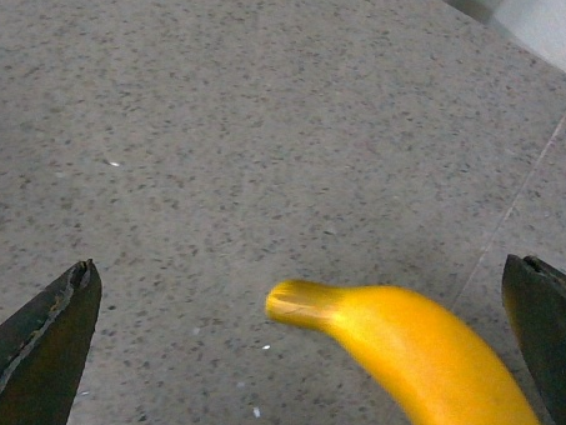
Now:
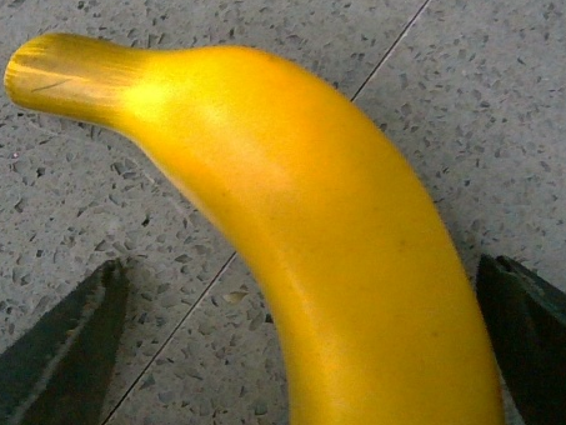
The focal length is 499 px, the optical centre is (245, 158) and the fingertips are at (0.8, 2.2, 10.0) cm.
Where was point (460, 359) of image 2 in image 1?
out of view
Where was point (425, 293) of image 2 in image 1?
out of view
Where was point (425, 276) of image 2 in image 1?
[512, 419]
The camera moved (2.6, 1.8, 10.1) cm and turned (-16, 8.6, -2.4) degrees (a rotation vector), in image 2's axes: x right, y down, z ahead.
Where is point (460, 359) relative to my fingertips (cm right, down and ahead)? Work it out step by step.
Same point in image 1: out of view, so can't triangulate
Depth ≈ 8.2 cm
Right of the camera = (x − centre x) × depth ÷ focal length = (460 − 245) × 8.2 ÷ 499 = 3.5 cm
Down from the camera = (y − centre y) × depth ÷ focal length = (359 − 158) × 8.2 ÷ 499 = 3.3 cm
From the fingertips = (right, down, depth) − fingertips = (3.5, 3.3, 8.2) − (0.8, 2.2, 10.0) = (2.7, 1.1, -1.8) cm
Is that point where the fingertips would close? maybe
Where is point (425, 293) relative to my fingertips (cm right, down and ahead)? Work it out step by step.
Same point in image 1: out of view, so can't triangulate
Depth ≈ 8.4 cm
Right of the camera = (x − centre x) × depth ÷ focal length = (425 − 245) × 8.4 ÷ 499 = 3.0 cm
Down from the camera = (y − centre y) × depth ÷ focal length = (293 − 158) × 8.4 ÷ 499 = 2.3 cm
From the fingertips = (right, down, depth) − fingertips = (3.0, 2.3, 8.4) − (0.8, 2.2, 10.0) = (2.2, 0.1, -1.6) cm
Is that point where the fingertips would close? maybe
